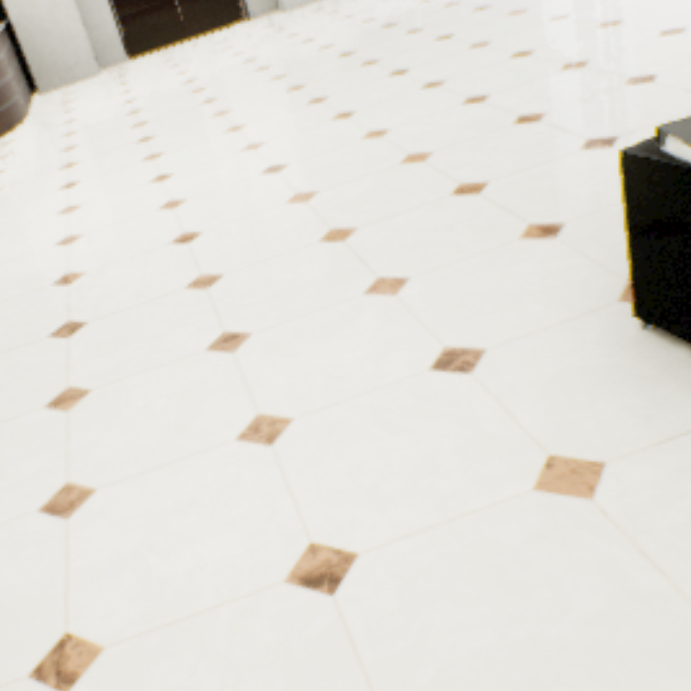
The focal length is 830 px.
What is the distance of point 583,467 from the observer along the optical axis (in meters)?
2.49

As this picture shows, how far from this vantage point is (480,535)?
2.34 m

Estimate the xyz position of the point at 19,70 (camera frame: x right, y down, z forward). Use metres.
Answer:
(-4.81, -4.04, 11.39)

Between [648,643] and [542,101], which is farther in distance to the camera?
[542,101]

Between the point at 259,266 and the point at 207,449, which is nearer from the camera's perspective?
the point at 207,449

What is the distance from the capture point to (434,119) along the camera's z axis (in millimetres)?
5743

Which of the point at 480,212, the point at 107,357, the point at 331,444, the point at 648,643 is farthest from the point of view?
the point at 480,212

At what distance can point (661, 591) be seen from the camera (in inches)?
81.8

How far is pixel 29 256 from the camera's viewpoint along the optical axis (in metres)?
5.33

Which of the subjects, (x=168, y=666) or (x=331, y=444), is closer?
(x=168, y=666)

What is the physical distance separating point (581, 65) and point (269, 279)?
3.21m

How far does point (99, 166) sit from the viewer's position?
7026 millimetres

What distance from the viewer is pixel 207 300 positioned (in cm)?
406

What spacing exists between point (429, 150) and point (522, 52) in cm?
206

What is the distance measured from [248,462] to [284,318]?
3.33 ft

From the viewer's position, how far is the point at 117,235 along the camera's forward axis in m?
5.26

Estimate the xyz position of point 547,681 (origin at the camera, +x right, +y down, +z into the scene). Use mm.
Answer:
(426, 735, 1928)

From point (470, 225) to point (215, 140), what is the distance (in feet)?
11.1

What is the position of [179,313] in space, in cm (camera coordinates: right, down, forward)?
(-84, -17, 400)

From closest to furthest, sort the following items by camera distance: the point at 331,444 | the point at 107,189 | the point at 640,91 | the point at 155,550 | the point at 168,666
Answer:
the point at 168,666, the point at 155,550, the point at 331,444, the point at 640,91, the point at 107,189

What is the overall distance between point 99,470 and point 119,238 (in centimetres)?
256

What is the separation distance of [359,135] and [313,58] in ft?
11.0

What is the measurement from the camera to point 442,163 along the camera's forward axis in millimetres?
4949
